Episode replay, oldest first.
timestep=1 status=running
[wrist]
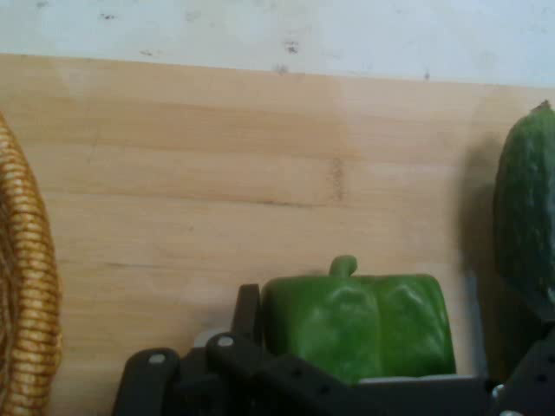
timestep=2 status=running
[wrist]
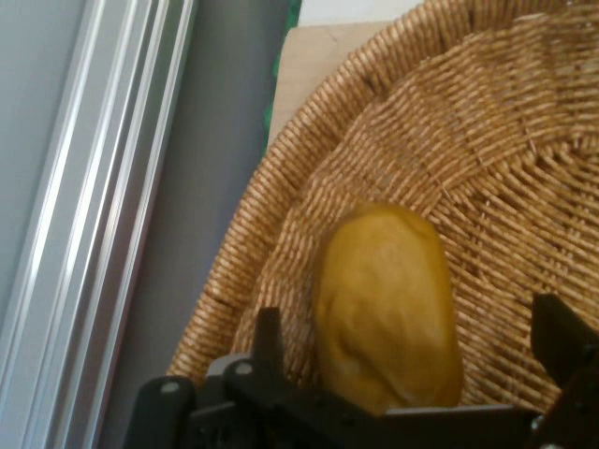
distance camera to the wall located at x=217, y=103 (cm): 50.4
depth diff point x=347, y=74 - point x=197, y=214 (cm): -30.2
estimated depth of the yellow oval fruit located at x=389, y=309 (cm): 19.2
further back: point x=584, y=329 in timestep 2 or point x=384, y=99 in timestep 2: point x=384, y=99 in timestep 2
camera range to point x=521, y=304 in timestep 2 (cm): 22.9
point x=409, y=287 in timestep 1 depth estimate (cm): 17.1
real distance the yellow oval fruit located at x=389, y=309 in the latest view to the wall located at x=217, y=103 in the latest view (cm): 35.6
